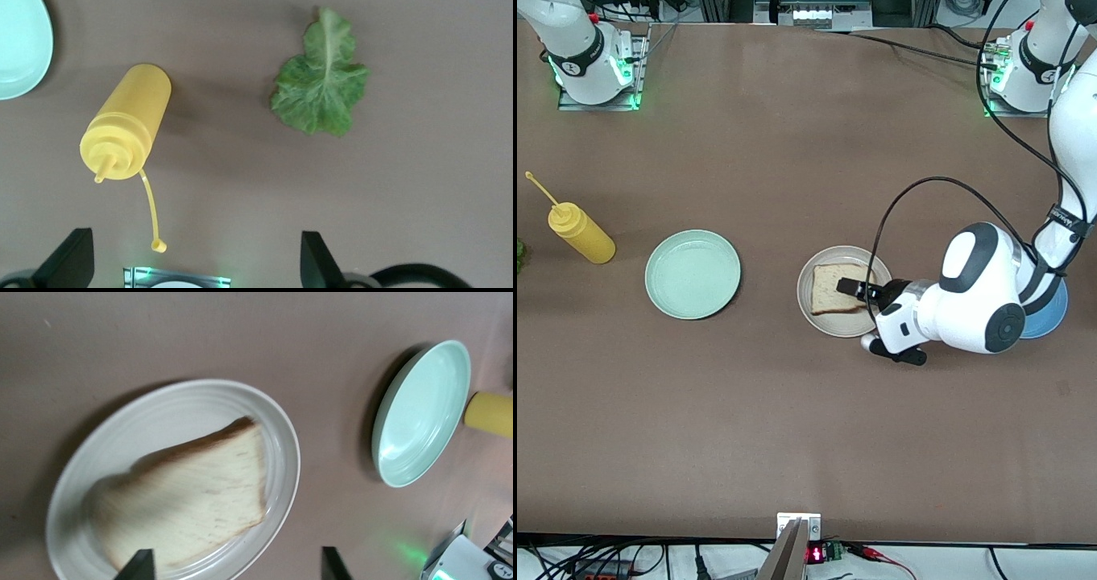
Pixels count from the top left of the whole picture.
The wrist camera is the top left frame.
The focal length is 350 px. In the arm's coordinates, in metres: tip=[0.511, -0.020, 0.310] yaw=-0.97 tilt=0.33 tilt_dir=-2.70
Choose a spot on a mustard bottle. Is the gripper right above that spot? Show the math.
Mustard bottle: pixel (126, 122)
Spot straight below the gripper: (225, 51)
Error right in the image ≈ -0.087 m
Error up in the image ≈ -0.026 m
Image right, in the arm's axes = (cos(yaw), sin(yaw)) = (cos(-0.97), sin(-0.97)) = (0.565, -0.825)
Image up, in the arm's axes = (-sin(yaw), cos(yaw)) = (0.825, 0.565)
Move = error right * image right + error up * image up = -0.087 * (0.565, -0.825) + (-0.026) * (0.825, 0.565) = (-0.071, 0.057) m
Target = tip + move = (0.511, -0.020) + (-0.071, 0.057) = (0.440, 0.037) m
Distance to move = sqrt((-0.071)^2 + 0.057^2) = 0.091 m
Lined up (within 0.02 m)? 0.091 >= 0.02, so no
